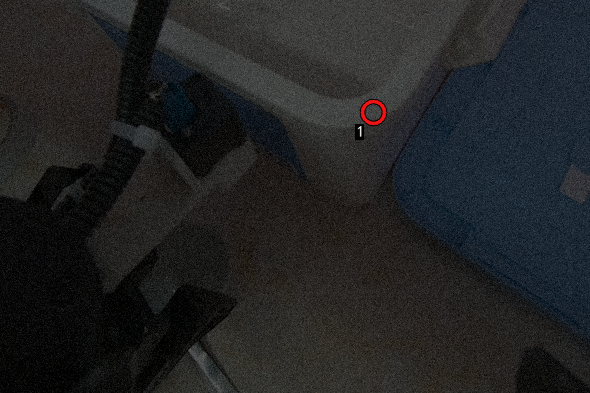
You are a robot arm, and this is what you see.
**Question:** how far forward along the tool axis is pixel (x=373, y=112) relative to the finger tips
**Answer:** around 3.4 inches

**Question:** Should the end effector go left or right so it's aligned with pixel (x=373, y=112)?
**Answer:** right

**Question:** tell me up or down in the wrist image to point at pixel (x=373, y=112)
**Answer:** up

